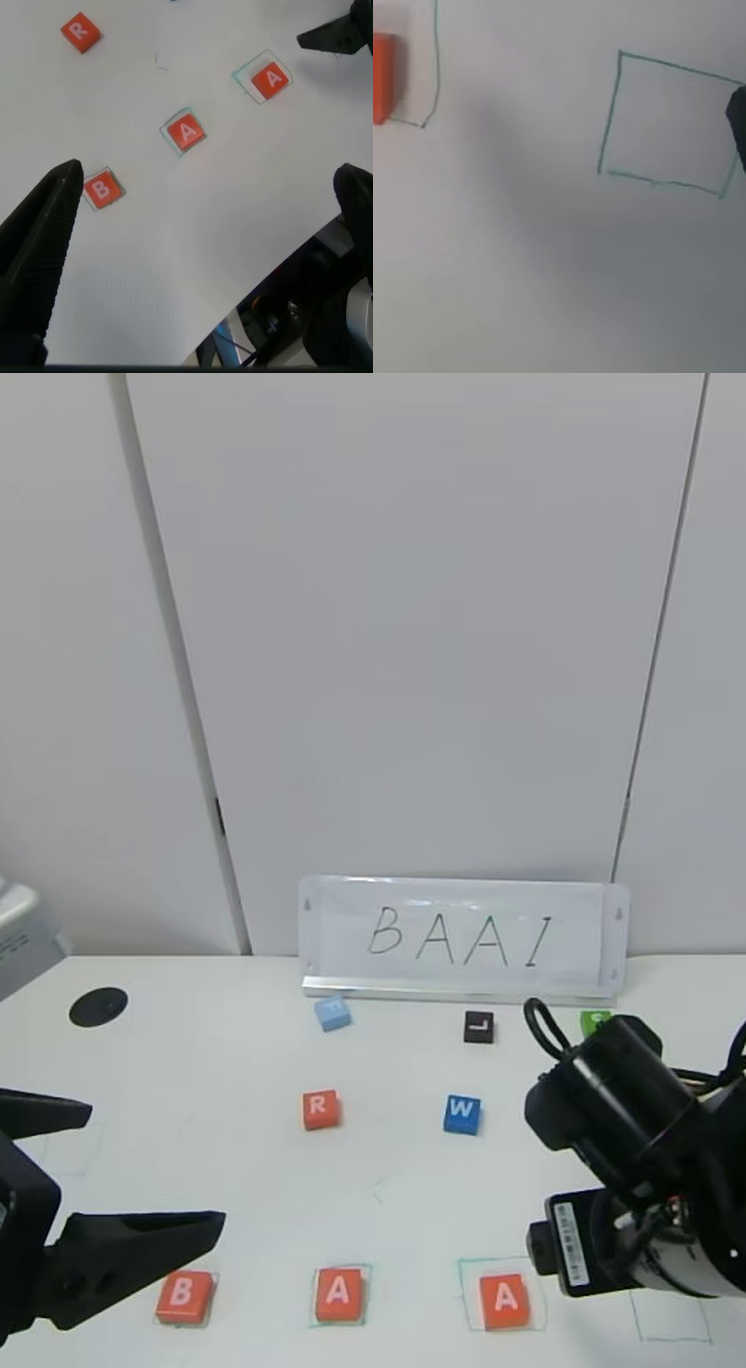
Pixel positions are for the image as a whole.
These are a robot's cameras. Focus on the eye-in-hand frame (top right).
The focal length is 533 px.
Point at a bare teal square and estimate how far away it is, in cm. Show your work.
Location: (669, 123)
Endpoints: (662, 183), (685, 67)
Apparent size = √((685 − 662)² + (183 − 67)²) = 118 px
True size ≈ 4.4 cm
Depth = focal length × true size ÷ apparent size = 533 × 4.4 ÷ 118 = 19.9 cm
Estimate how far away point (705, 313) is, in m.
0.214
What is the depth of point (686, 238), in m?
0.205
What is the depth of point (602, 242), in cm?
20.7
